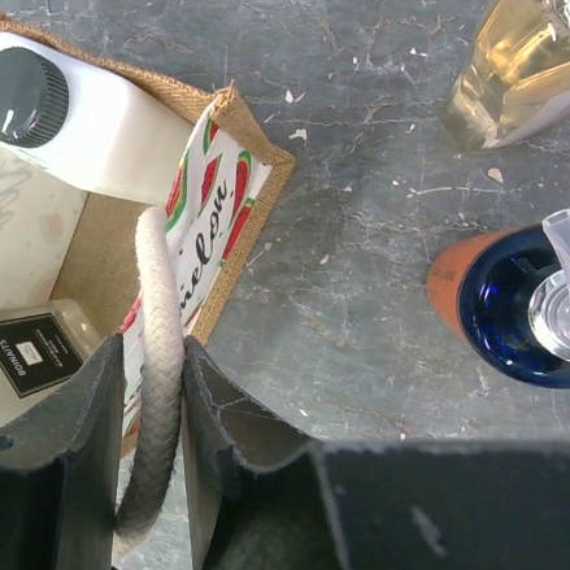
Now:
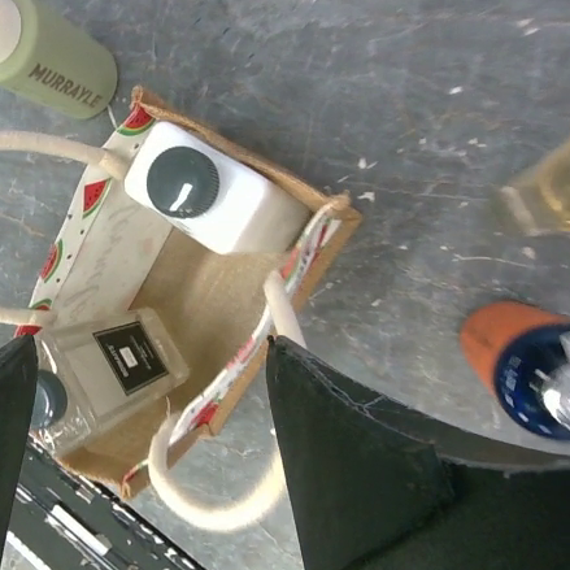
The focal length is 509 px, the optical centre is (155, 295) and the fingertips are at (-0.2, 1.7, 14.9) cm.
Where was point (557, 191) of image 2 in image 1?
[499, 36]
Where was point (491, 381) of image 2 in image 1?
[461, 328]
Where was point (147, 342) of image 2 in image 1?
[60, 335]
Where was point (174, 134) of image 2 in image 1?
[12, 42]
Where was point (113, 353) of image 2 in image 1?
[5, 349]
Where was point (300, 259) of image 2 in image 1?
[183, 181]
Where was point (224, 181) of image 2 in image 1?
[74, 90]
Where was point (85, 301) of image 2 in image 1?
out of view
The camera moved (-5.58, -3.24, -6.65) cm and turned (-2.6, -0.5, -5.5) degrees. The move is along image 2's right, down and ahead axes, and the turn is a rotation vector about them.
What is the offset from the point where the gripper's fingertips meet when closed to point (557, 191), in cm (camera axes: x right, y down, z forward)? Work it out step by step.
In image 1: (499, 36)
Lens distortion: small
Without the rotation = (499, 36) rotated by (2.6, 0.5, 5.5) degrees = (539, 40)
Shift in y = 40 − 191 = -151 px
Pixels from centre = 40 − 295 = -255 px
Depth = (focal length × move down − pixels from centre × move ahead) / shift = (509 × (-3.24) − (-255) × (-6.65)) / (-151) = (-1649.16 − 1695.75) / (-151) = -3344.91 / (-151) = 22.2 cm
Right of the camera ≈ 17.8 cm
Down from the camera ≈ -4.6 cm
From the fingertips = (right, down, depth) − fingertips = (17.8, -4.6, 22.2) − (-0.2, 1.7, 14.9) = (18.0, -6.3, 7.3) cm
Would the fingertips close on that exact spot? no
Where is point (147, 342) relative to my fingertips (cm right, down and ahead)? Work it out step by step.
In image 1: (60, 335)
Lens distortion: small
Without the rotation = (60, 335) rotated by (2.6, 0.5, 5.5) degrees = (63, 303)
Shift in x = 63 − 147 = -84 px
Pixels from centre = 63 − 155 = -92 px
Depth = (focal length × move right − pixels from centre × move ahead) / shift = (509 × (-5.58) − (-92) × (-6.65)) / (-84) = (-2840.22 − 611.8) / (-84) = -3452.02 / (-84) = 41.1 cm
Right of the camera = (x − centre x) × depth / focal length = (147 − 155) × 41.1 / 509 = -0.6 cm
Down from the camera = (y − centre y) × depth / focal length = (342 − 295) × 41.1 / 509 = 3.8 cm
From the fingertips = (right, down, depth) − fingertips = (-0.6, 3.8, 41.1) − (-0.2, 1.7, 14.9) = (-0.4, 2.1, 26.2) cm
Would the fingertips close on that exact spot? no
